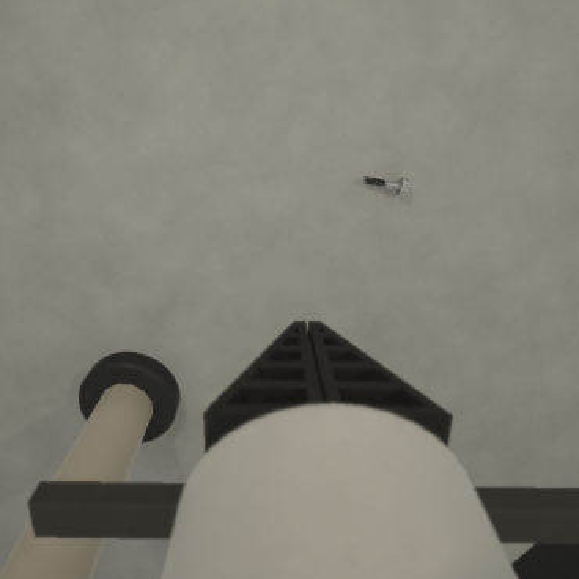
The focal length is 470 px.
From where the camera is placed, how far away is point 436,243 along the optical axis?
388 millimetres

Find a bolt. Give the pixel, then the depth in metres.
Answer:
(390, 184), 0.357 metres

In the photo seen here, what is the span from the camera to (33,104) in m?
0.34

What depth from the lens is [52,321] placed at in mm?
422

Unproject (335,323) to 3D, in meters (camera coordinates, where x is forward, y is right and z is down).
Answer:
(0.420, 0.041, 0.029)

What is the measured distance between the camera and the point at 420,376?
0.44 metres

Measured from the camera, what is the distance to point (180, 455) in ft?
1.59

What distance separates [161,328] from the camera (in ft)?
1.39

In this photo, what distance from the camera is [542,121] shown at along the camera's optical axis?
1.136ft

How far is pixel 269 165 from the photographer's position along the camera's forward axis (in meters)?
0.36

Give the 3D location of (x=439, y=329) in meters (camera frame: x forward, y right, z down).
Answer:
(0.422, 0.132, 0.034)
